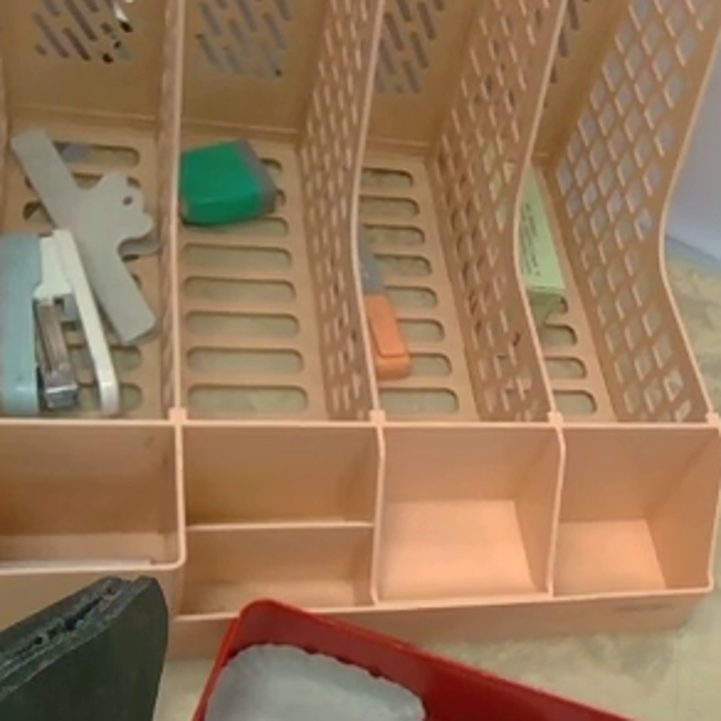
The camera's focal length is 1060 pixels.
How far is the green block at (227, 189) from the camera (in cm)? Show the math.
Physical size ≈ 4.7 cm
Edge pixels: (220, 143), (233, 223)
Size in pixels = √((233 - 220)² + (223 - 143)²) = 81 px
Depth = focal length · physical size / size in pixels = 1060 · 4.7 / 81 = 61.5 cm
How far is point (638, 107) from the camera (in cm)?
56.2
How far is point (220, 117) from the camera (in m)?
0.601
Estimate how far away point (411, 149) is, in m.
0.647
